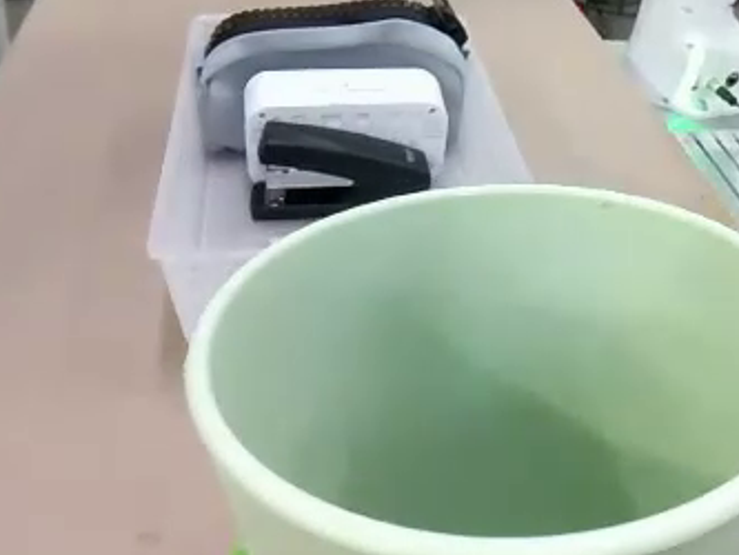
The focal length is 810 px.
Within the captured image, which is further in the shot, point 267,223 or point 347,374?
point 267,223

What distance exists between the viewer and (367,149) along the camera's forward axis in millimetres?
513

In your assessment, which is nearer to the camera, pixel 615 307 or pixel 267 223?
pixel 615 307

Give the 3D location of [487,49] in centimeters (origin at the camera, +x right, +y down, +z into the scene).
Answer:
(10.8, -21.3, 72.7)

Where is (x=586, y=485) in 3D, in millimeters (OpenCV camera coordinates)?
(37, 36, 133)

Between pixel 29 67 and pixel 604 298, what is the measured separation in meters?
0.683

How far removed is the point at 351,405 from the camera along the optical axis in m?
0.125

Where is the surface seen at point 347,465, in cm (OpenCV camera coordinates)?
(-0.4, 3.0, 12.8)

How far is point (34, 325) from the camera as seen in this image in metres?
0.451

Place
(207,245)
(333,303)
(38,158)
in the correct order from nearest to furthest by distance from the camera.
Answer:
(333,303) < (207,245) < (38,158)

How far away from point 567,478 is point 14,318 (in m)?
0.405

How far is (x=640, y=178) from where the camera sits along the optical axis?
1.929ft

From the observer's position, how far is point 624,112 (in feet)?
2.170

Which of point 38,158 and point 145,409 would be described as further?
point 38,158

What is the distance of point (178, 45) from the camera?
2.322 feet

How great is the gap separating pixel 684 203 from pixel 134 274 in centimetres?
39.5

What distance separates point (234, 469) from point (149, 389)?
0.364 metres

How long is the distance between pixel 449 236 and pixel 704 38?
890 millimetres

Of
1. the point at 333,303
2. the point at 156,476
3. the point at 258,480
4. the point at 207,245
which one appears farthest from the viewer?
the point at 207,245

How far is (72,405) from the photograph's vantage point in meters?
0.413

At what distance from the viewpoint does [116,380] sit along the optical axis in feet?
1.402

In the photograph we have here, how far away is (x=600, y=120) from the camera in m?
0.646

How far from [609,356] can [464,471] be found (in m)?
0.035
